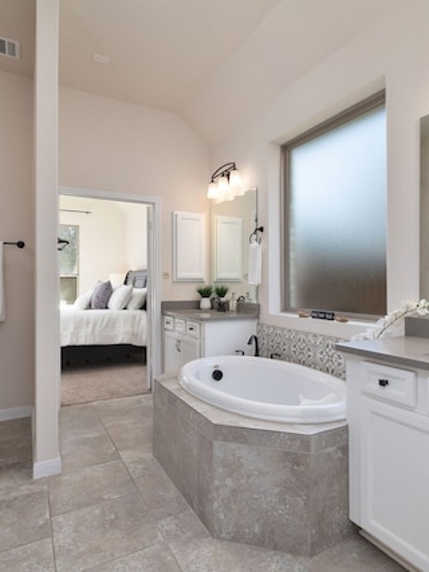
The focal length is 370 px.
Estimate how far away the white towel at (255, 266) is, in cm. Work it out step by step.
Edge pixels: (255, 241), (254, 285)
True size: about 39.6 cm
Size in the image = sqrt((255 - 254)^2 + (285 - 241)^2) = 44 px
Depth = focal length * true size / size in the image = 370 * 39.6 / 44 = 333.0 cm
